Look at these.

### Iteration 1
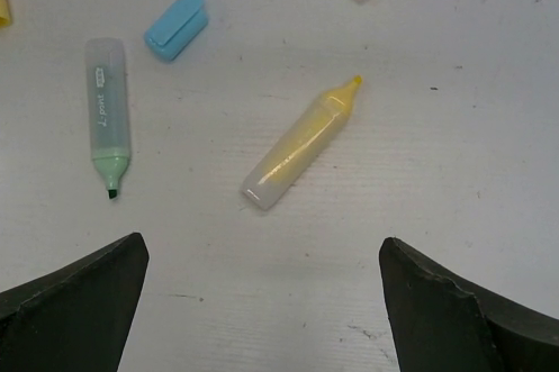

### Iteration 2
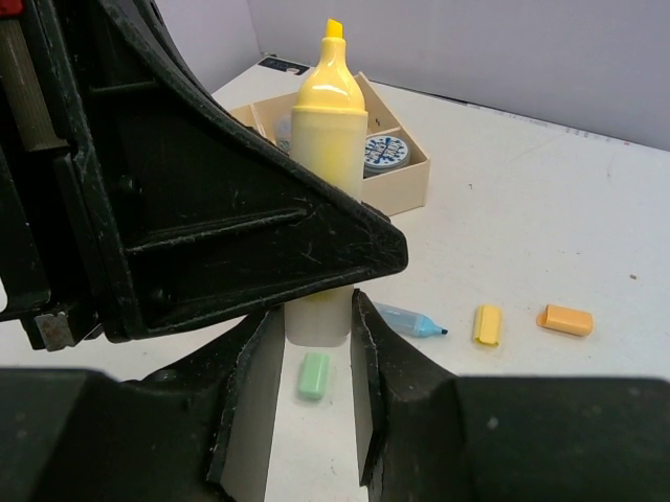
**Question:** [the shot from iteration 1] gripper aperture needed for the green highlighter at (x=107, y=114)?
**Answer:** Approx. 2.4 centimetres

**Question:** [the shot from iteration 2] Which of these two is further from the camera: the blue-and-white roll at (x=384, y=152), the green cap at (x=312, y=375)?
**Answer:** The blue-and-white roll

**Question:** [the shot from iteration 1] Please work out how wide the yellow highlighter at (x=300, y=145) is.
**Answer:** Approx. 2.4 centimetres

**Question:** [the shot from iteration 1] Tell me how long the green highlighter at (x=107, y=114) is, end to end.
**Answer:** Approx. 10.5 centimetres

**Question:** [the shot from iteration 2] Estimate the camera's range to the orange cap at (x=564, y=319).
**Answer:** Approx. 38.1 centimetres

